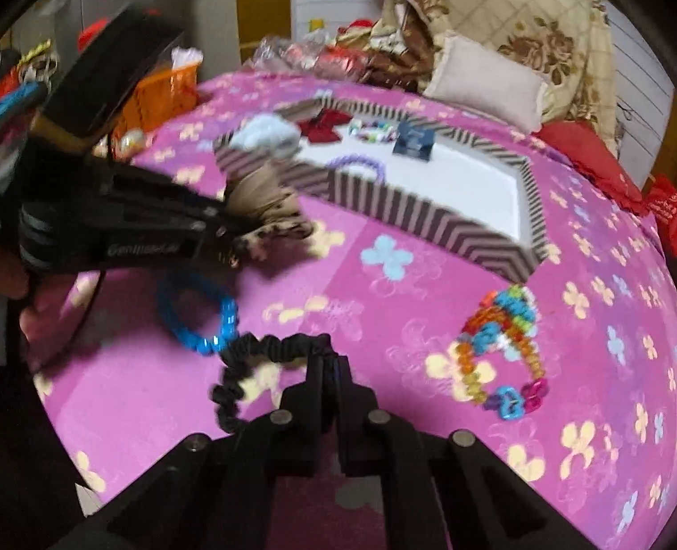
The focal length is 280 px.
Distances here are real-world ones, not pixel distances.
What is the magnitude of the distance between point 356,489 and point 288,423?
68 millimetres

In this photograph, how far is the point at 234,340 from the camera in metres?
0.133

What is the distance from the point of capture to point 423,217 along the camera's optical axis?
193mm

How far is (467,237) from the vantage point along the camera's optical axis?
0.184 metres

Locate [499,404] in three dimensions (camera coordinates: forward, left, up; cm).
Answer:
(12.4, -9.4, -7.2)

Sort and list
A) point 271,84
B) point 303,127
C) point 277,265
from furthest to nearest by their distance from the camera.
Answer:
1. point 271,84
2. point 303,127
3. point 277,265

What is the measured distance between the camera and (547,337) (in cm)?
15.8

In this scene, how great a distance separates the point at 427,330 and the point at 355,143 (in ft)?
0.850

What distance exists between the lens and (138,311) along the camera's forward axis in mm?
154

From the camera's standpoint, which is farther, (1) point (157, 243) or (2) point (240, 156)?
(2) point (240, 156)

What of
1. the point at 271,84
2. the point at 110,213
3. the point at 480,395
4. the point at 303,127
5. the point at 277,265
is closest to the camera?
the point at 110,213

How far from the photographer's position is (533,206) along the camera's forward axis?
22.0 centimetres

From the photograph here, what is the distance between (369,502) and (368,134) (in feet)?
1.244

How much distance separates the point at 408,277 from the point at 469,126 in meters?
0.412

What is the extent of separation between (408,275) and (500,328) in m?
0.074

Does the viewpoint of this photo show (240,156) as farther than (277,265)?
Yes

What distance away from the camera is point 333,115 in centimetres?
34.9

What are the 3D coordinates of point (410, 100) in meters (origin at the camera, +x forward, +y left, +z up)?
(0.531, -0.174, 0.412)

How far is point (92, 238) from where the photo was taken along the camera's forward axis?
64 mm

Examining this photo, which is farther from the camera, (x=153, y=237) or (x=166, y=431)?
(x=166, y=431)

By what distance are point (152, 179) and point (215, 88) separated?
65.8 centimetres

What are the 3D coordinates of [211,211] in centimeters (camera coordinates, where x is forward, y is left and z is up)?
(14.1, 7.2, 3.7)

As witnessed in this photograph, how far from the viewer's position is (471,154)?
0.325 meters
